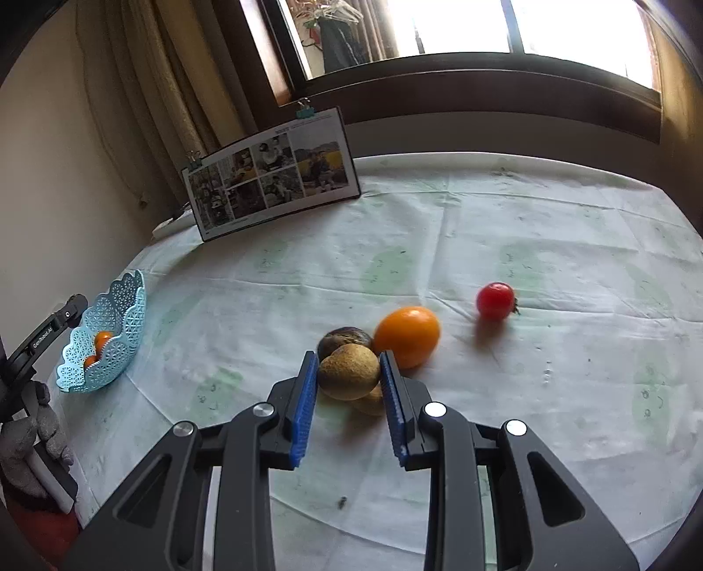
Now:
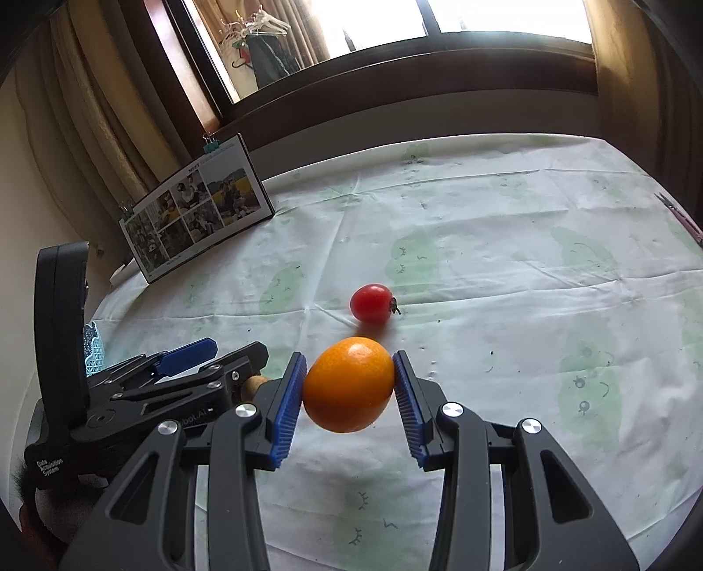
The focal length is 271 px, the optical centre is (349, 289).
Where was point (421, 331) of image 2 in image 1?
[536, 333]
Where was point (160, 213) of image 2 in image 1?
[233, 170]
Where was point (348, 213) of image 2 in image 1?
[449, 210]
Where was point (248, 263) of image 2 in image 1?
[340, 239]
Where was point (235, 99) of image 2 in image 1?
[309, 76]
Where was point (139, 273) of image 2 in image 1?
[192, 230]
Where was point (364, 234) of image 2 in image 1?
[469, 233]
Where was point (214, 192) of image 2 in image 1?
[300, 160]
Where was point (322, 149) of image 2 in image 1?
[396, 141]
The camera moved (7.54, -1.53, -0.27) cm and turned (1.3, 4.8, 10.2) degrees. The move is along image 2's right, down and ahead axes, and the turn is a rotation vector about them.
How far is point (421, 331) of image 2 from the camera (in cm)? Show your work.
Match in image 1: (536, 333)
Lens distortion: too large to triangulate
Estimated depth ≈ 16.9 cm
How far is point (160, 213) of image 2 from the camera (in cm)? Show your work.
Match in image 1: (233, 170)
Lens distortion: too large to triangulate
Estimated depth ≈ 36.8 cm
